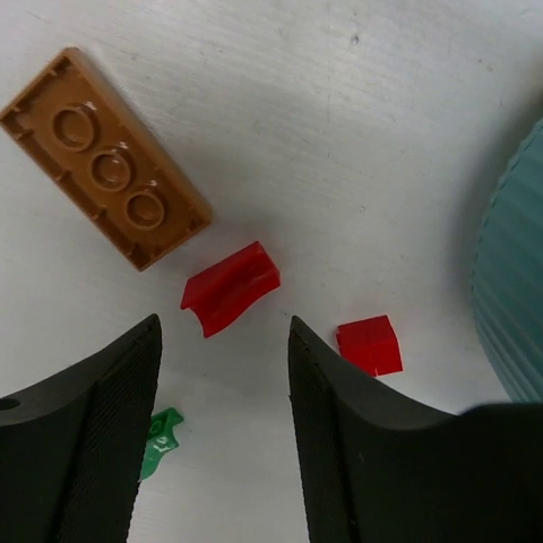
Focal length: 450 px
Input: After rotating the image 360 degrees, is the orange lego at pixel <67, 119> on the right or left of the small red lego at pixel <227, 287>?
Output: left
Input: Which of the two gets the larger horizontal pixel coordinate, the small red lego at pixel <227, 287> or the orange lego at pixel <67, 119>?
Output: the small red lego
